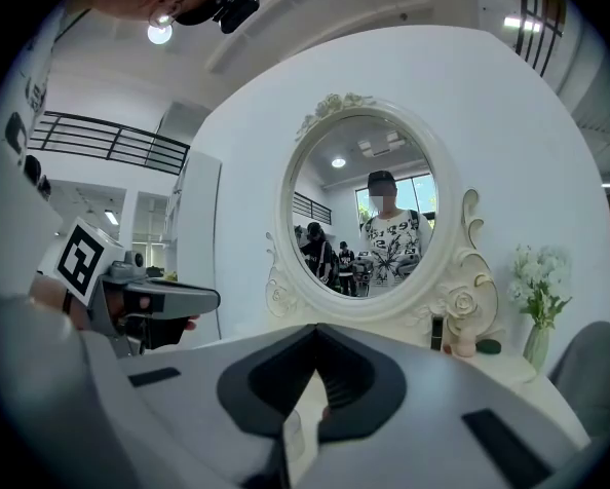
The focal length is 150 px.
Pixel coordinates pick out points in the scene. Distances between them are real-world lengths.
need distance the point at (232, 309) to the point at (452, 296)
Roughly is fine.
Answer:
roughly 92 centimeters
Tell me the distance from the camera to the point at (232, 309). Roughly is fine.
Answer:
roughly 78 centimeters
Okay, how far behind the point at (447, 248) does the point at (280, 276) sit? Roughly is fine.
Answer:
roughly 28 centimeters
Are the camera and the point at (429, 210) less than 60 centimeters apart?
Answer:
yep
Say the depth of the point at (397, 168). Roughly is fine.
Answer:
roughly 34 centimeters
Estimate depth: the point at (370, 134). Roughly is fine.
Answer:
roughly 38 centimeters
Taking depth into account, what's the distance between the point at (447, 248) and the point at (370, 134)? Roughly is fine.
Answer:
roughly 37 centimeters
